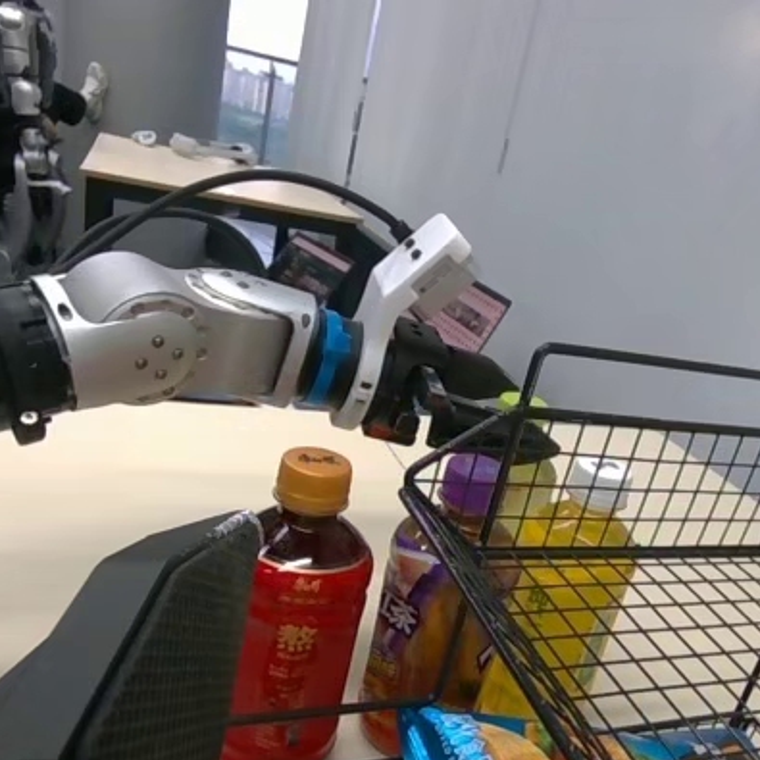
Starting from the middle of the photo, should the arm slide left or right to touch the white-capped yellow bottle located at (x=597, y=582)?
right
Working right-to-left across the frame, which of the white-capped yellow bottle located at (x=597, y=582) and the purple-capped bottle located at (x=422, y=597) gets handled last, the purple-capped bottle located at (x=422, y=597) or the white-capped yellow bottle located at (x=597, y=582)?
the purple-capped bottle
If a loop walks image rows from top to bottom, which of the gold cap located at (x=314, y=476) or the purple-capped bottle located at (x=422, y=597) does it hit last?
the purple-capped bottle
